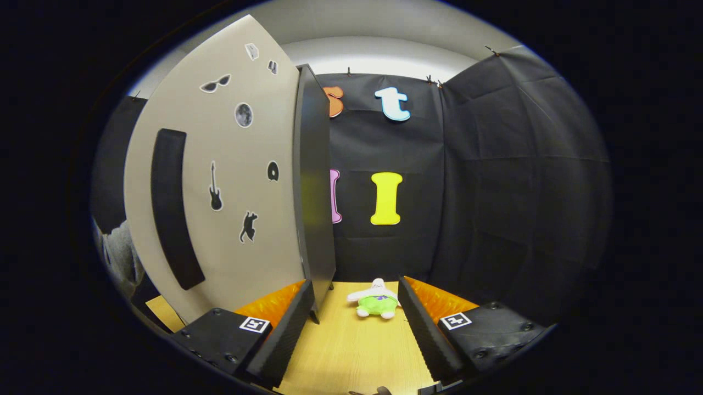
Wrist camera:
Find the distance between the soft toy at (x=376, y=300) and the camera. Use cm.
23.3 cm
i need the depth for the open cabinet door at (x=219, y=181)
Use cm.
7.5 cm
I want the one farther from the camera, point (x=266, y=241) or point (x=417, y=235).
point (x=417, y=235)
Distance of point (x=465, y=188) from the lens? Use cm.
33.3 cm
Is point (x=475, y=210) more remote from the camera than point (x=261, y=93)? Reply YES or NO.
YES
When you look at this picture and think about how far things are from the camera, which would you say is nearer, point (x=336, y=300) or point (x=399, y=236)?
point (x=336, y=300)
